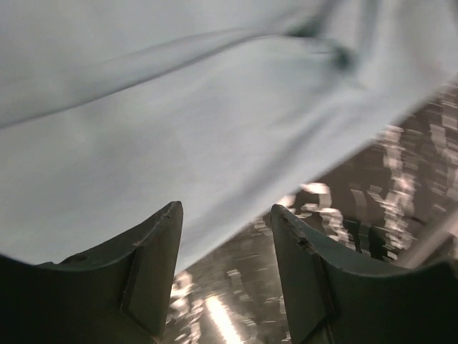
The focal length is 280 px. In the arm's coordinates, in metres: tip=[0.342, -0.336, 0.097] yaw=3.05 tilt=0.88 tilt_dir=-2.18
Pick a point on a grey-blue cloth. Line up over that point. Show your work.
Grey-blue cloth: at (140, 105)
Going straight down, the gripper lands at: (175, 187)
Offset right in the picture ≈ -0.026 m
Offset up in the picture ≈ 0.060 m
Picture right, in the arm's axes = (cos(yaw), sin(yaw)) = (cos(3.05), sin(3.05)) = (-0.996, 0.091)
Picture up, in the arm's axes = (-sin(yaw), cos(yaw)) = (-0.091, -0.996)
Move = offset right × picture right + offset up × picture up = -0.026 × (-0.996, 0.091) + 0.060 × (-0.091, -0.996) = (0.020, -0.062) m
Goal = tip + move = (0.342, -0.336) + (0.020, -0.062) = (0.362, -0.398) m
Distance to move = √(0.020² + (-0.062)²) = 0.065 m
Lined up already (within 0.02 m)? 0.065 ≥ 0.02, so no
